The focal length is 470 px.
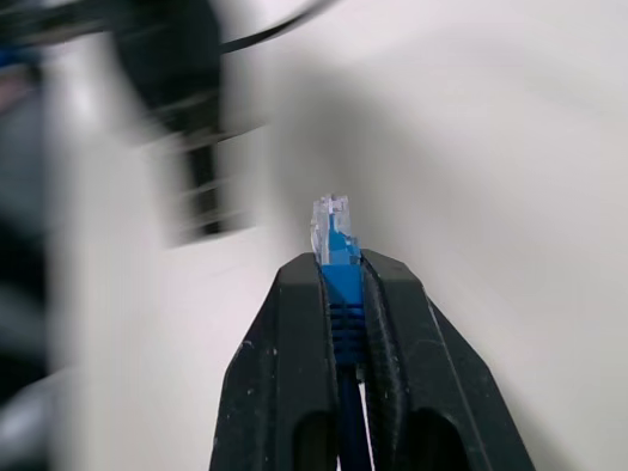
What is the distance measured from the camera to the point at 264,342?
69mm

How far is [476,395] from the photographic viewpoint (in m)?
0.063

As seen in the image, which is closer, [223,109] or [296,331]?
[296,331]

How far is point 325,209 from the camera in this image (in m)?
0.104

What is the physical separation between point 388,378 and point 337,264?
2.7 cm

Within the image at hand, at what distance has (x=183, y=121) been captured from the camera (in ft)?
0.395

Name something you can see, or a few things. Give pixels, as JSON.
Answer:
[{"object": "blue Ethernet cable", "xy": [333, 251]}]

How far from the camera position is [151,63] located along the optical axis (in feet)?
0.398

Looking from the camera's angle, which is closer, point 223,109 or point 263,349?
point 263,349

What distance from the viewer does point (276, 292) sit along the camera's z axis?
7.8 cm

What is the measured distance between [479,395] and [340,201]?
0.055 metres

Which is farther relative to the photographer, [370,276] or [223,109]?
[223,109]

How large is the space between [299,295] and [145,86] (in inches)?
3.10

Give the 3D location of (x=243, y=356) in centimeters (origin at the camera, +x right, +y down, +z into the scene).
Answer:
(-1.0, 1.7, 6.7)

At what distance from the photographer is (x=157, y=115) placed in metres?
0.120

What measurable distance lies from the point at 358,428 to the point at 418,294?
2.3cm

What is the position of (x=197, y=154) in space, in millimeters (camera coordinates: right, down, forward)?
(-31, -22, 126)

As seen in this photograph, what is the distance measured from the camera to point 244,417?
0.060m
